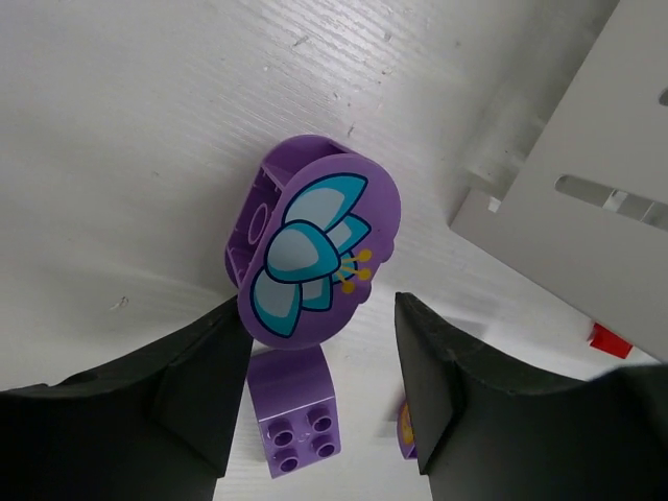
Need the left-right offset of the purple brick wrt the fingertips. Use cm.
Answer: 1.1cm left
